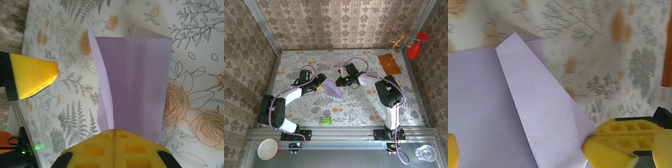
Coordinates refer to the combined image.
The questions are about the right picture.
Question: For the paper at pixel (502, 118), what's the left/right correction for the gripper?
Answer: left 4.0 cm

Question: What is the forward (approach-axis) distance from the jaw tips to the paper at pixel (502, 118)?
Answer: 7.2 cm

